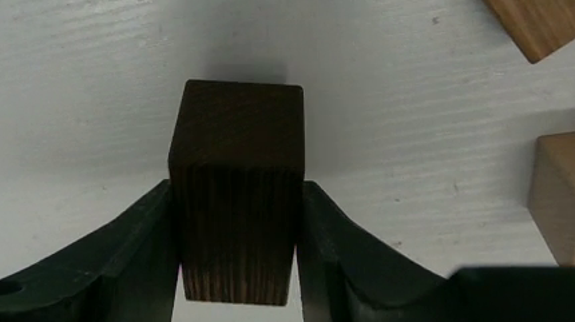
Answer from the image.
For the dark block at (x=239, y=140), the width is 3 centimeters.
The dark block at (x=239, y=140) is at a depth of 12 centimeters.
